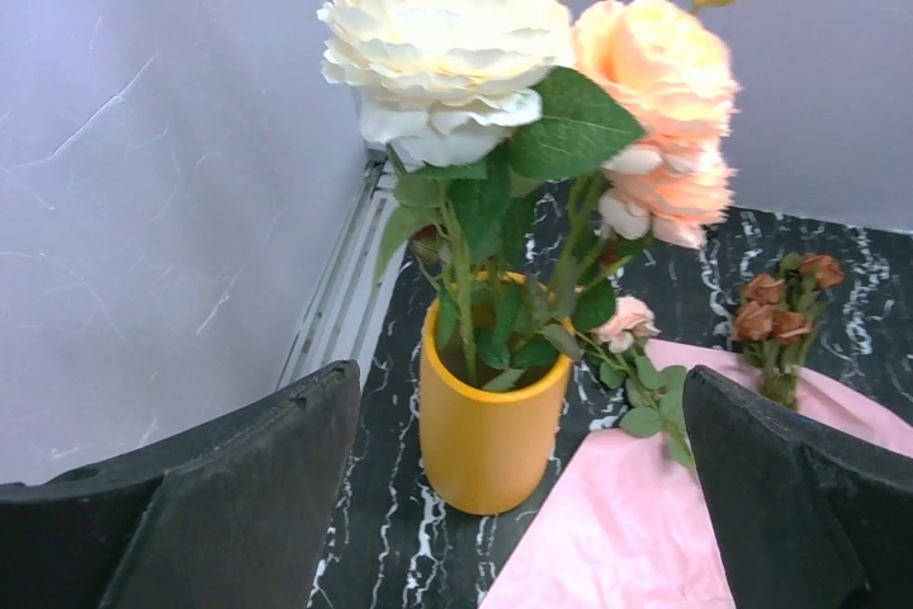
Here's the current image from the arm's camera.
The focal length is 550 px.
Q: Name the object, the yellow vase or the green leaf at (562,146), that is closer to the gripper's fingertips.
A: green leaf
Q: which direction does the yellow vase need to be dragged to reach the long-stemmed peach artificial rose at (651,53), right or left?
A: right
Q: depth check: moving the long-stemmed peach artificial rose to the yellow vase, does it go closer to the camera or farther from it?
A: farther
